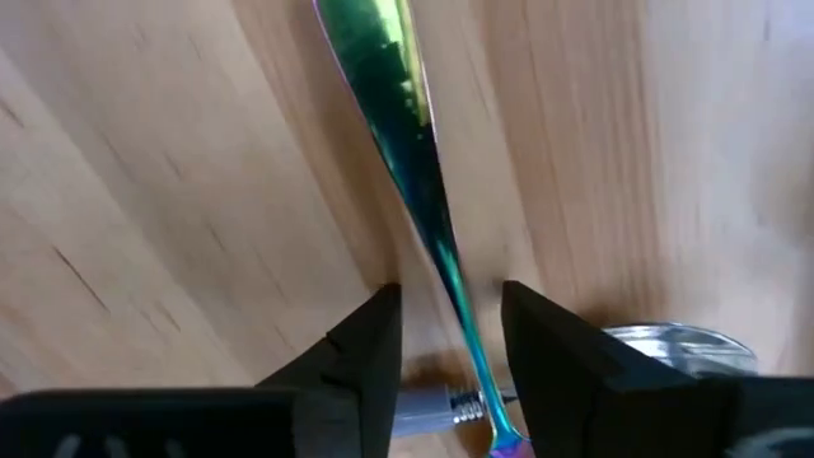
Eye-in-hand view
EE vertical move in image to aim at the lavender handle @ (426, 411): down
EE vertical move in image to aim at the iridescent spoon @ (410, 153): up
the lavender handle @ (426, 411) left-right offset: 0.7 cm to the left
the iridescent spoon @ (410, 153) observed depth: 8.8 cm
